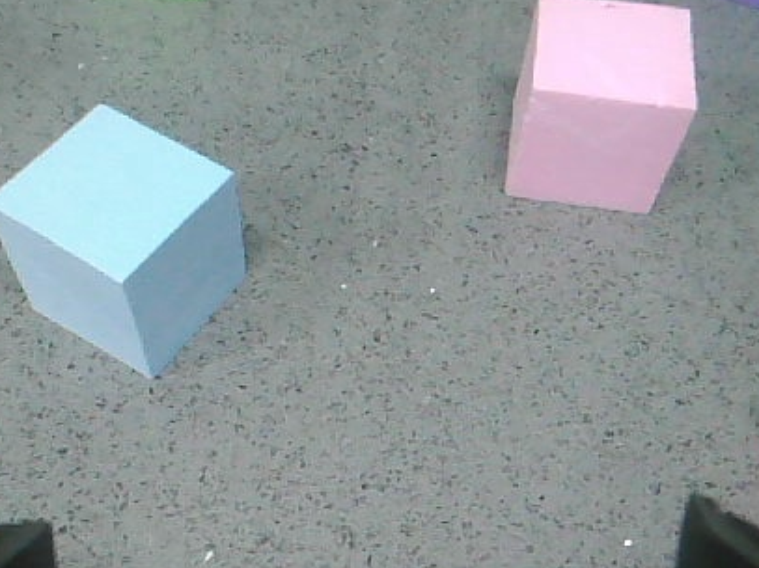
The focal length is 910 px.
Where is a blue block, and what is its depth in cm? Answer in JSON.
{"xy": [120, 224], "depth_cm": 30.3}
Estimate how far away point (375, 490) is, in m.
0.32
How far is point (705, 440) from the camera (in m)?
0.34
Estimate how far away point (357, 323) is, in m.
0.36
